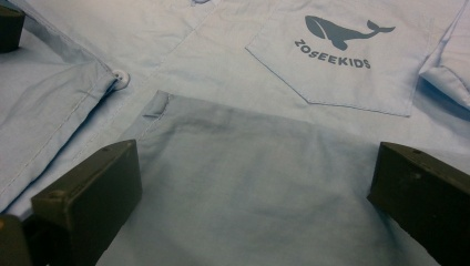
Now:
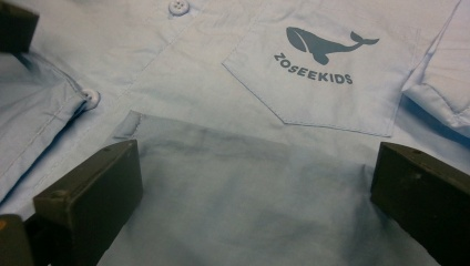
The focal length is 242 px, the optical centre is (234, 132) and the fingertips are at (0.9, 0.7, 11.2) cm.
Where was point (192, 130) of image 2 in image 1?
[219, 109]
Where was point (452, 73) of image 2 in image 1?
[467, 58]
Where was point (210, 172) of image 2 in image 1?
[237, 149]
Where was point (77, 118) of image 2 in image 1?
[108, 96]
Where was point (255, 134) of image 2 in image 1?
[280, 113]
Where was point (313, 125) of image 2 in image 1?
[335, 105]
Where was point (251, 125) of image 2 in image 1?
[276, 105]
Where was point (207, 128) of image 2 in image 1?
[234, 107]
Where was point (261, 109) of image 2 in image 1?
[285, 89]
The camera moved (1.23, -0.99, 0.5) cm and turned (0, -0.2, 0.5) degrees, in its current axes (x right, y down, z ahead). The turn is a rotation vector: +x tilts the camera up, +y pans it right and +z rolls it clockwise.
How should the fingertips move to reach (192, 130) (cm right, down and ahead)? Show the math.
Same point in image 1: (219, 109)
Lens distortion: small
Corrected for the turn = (219, 109) rotated by (0, 0.2, -0.5) degrees = (220, 109)
Disparity in x = 220 - 192 = 28 px
Pixels from centre = 220 - 234 = -14 px
Depth = (focal length * move right - pixels from centre * move ahead) / disparity = (242 * 1.23 - (-14) * 0.5) / 28 = (297.66 - (-7)) / 28 = 304.66 / 28 = 10.9 cm
Right of the camera = (x - centre x) * depth / focal length = (192 - 234) * 10.9 / 242 = -1.9 cm
Down from the camera = (y - centre y) * depth / focal length = (130 - 132) * 10.9 / 242 = -0.1 cm
From the fingertips = (right, down, depth) - fingertips = (-1.9, -0.1, 10.9) - (0.9, 0.7, 11.2) = (-2.8, -0.8, -0.3) cm
Between the fingers? maybe
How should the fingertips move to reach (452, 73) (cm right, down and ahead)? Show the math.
Same point in image 1: (467, 58)
Lens distortion: small
Corrected for the turn = (467, 58) rotated by (0, 0.2, -0.5) degrees = (468, 56)
Disparity in y = 56 - 73 = -17 px
Pixels from centre = 56 - 132 = -76 px
Depth = (focal length * move down - pixels from centre * move ahead) / disparity = (242 * (-0.99) - (-76) * 0.5) / (-17) = (-239.58 - (-38)) / (-17) = -201.58 / (-17) = 11.9 cm
Right of the camera = (x - centre x) * depth / focal length = (452 - 234) * 11.9 / 242 = 10.7 cm
Down from the camera = (y - centre y) * depth / focal length = (73 - 132) * 11.9 / 242 = -2.9 cm
From the fingertips = (right, down, depth) - fingertips = (10.7, -2.9, 11.9) - (0.9, 0.7, 11.2) = (9.8, -3.6, 0.7) cm
Between the fingers? no
